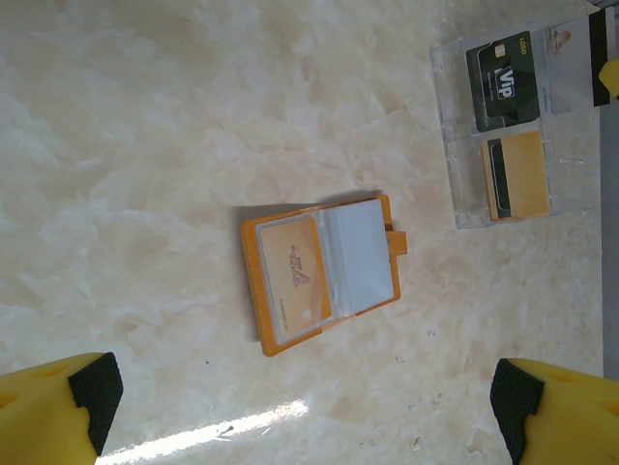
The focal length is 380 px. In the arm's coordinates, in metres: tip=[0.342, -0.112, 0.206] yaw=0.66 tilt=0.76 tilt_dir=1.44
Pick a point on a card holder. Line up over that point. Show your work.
Card holder: at (257, 291)
Spot straight below the gripper: (144, 299)
Error right in the image ≈ 0.076 m
Error up in the image ≈ 0.003 m
Image right, in the arm's axes = (cos(yaw), sin(yaw)) = (cos(0.66), sin(0.66)) = (0.790, 0.613)
Image up, in the arm's axes = (-sin(yaw), cos(yaw)) = (-0.613, 0.790)
Move = error right * image right + error up * image up = 0.076 * (0.790, 0.613) + 0.003 * (-0.613, 0.790) = (0.058, 0.049) m
Goal = tip + move = (0.342, -0.112) + (0.058, 0.049) = (0.400, -0.063) m
Length of the move = sqrt(0.058^2 + 0.049^2) = 0.076 m
Lined up before moving (within 0.02 m)? 0.076 >= 0.02, so no
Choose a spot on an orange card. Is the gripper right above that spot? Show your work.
Orange card: at (295, 282)
Spot straight below the gripper: (144, 299)
Error right in the image ≈ 0.109 m
Error up in the image ≈ 0.009 m
Image right, in the arm's axes = (cos(yaw), sin(yaw)) = (cos(0.66), sin(0.66)) = (0.790, 0.613)
Image up, in the arm's axes = (-sin(yaw), cos(yaw)) = (-0.613, 0.790)
Move = error right * image right + error up * image up = 0.109 * (0.790, 0.613) + 0.009 * (-0.613, 0.790) = (0.081, 0.074) m
Goal = tip + move = (0.342, -0.112) + (0.081, 0.074) = (0.423, -0.038) m
Length of the move = sqrt(0.081^2 + 0.074^2) = 0.110 m
Lined up (within 0.02 m)? 0.110 >= 0.02, so no
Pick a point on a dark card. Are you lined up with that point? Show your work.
Dark card: at (504, 82)
Spot straight below the gripper: (144, 299)
Error right in the image ≈ 0.327 m
Error up in the image ≈ 0.207 m
Image right, in the arm's axes = (cos(yaw), sin(yaw)) = (cos(0.66), sin(0.66)) = (0.790, 0.613)
Image up, in the arm's axes = (-sin(yaw), cos(yaw)) = (-0.613, 0.790)
Move = error right * image right + error up * image up = 0.327 * (0.790, 0.613) + 0.207 * (-0.613, 0.790) = (0.131, 0.364) m
Goal = tip + move = (0.342, -0.112) + (0.131, 0.364) = (0.473, 0.252) m
Length of the move = sqrt(0.131^2 + 0.364^2) = 0.387 m
Lined up (within 0.02 m)? 0.387 >= 0.02, so no
